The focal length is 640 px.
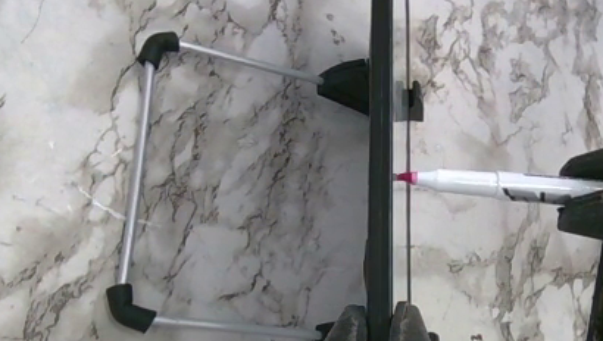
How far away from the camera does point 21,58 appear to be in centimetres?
33.3

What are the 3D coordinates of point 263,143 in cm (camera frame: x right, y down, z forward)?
(-2.0, -1.5, 37.4)

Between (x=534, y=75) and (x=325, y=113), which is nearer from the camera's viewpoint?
(x=325, y=113)

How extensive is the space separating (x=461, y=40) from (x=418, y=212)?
165mm

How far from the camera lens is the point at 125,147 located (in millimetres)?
336

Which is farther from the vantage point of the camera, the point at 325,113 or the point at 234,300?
the point at 325,113

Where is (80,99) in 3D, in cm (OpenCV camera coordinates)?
(-10.5, -3.3, 33.6)

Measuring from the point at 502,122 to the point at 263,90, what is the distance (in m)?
0.196

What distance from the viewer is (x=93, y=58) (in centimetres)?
34.9

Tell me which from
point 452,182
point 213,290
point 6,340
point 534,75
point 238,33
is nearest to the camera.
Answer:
point 452,182

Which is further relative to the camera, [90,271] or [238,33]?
[238,33]

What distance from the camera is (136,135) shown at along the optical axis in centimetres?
34.1

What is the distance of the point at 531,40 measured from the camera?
1.779 feet

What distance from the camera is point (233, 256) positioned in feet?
1.101

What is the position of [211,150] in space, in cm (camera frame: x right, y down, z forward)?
(-4.7, -1.0, 35.7)

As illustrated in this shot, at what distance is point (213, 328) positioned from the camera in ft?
1.029

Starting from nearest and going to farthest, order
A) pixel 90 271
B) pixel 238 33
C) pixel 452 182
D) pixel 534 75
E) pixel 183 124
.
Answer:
pixel 452 182, pixel 90 271, pixel 183 124, pixel 238 33, pixel 534 75

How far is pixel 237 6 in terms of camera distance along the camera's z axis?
40.6 centimetres

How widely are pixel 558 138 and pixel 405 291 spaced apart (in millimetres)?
223

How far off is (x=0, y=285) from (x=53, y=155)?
0.066 meters

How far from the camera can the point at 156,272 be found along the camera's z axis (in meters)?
0.316

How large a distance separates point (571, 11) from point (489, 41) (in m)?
0.143

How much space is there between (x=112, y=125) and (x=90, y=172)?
0.028 metres
